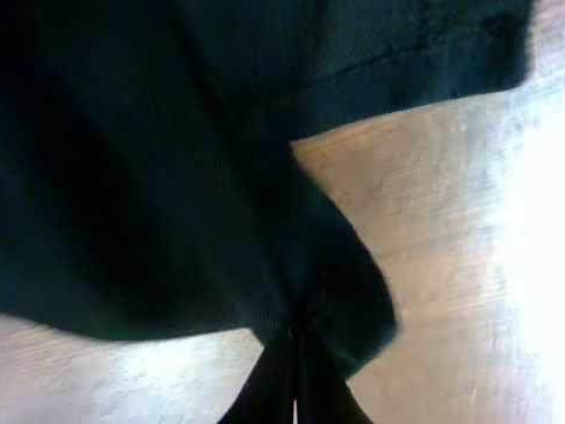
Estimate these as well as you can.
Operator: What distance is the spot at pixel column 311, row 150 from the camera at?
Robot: 8.8 cm
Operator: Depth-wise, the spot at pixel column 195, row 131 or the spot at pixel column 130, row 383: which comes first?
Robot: the spot at pixel column 195, row 131
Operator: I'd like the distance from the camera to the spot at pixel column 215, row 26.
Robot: 7.8 cm
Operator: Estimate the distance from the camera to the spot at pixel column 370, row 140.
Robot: 8.4 cm
